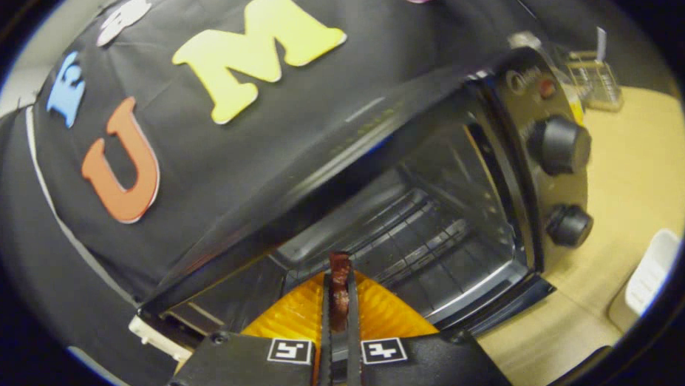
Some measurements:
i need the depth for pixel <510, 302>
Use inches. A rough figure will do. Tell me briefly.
The range from the camera to pixel <510, 302> is 5 in.
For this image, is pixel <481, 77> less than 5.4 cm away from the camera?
No.
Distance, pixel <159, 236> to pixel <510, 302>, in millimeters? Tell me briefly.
Pixel <159, 236> and pixel <510, 302> sit about 676 mm from each other.
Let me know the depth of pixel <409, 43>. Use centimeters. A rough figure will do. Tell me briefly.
Measured from the camera, pixel <409, 43> is 42 cm away.
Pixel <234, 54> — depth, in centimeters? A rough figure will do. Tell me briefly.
Pixel <234, 54> lies at roughly 39 cm from the camera.
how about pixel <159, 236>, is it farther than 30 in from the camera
No.
